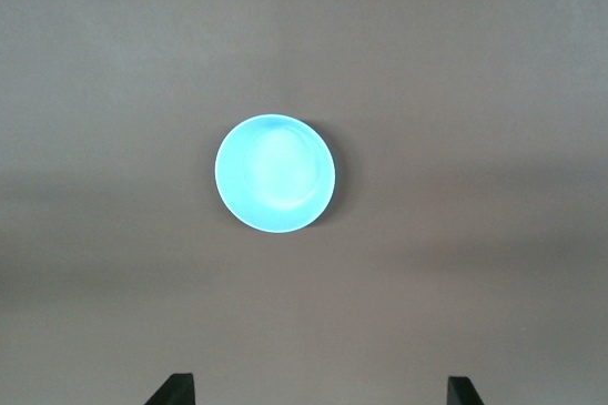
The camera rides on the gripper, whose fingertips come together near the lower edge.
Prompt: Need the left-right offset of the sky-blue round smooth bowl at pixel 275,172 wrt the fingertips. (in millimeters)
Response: My estimate is 70 millimeters left.

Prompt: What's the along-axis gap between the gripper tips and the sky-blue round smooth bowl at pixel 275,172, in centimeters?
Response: 31.4 centimeters from the fingertips.

